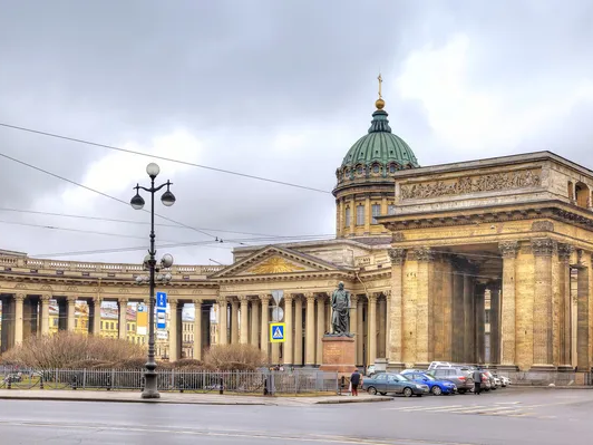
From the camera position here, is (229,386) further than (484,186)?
No

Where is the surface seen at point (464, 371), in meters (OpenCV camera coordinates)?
(9.93, 8.84, 61.06)

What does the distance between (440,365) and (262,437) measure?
137 feet

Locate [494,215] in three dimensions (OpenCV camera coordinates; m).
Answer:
(13.94, -0.47, 72.69)

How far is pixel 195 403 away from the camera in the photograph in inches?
1709

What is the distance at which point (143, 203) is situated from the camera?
46691mm

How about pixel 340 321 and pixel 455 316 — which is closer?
pixel 340 321

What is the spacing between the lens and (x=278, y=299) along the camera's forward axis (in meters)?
55.6

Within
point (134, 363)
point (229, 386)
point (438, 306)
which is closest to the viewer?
point (229, 386)

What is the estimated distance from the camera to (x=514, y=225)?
72197 mm

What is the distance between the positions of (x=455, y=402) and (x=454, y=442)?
2447 cm

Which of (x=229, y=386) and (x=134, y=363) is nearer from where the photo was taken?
(x=229, y=386)

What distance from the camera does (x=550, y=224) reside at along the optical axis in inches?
2777

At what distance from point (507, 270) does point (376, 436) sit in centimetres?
4854

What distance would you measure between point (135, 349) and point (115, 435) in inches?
1930

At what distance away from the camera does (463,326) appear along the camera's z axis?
79802mm

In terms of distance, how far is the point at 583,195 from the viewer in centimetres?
7713

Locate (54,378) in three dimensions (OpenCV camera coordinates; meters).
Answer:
(-14.00, 9.01, 59.35)

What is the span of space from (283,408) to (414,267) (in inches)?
1535

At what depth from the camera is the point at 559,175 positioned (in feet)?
236

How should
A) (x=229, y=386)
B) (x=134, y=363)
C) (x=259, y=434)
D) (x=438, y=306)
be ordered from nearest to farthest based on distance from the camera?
(x=259, y=434) < (x=229, y=386) < (x=134, y=363) < (x=438, y=306)

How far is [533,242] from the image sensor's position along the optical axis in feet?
233

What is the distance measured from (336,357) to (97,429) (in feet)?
114
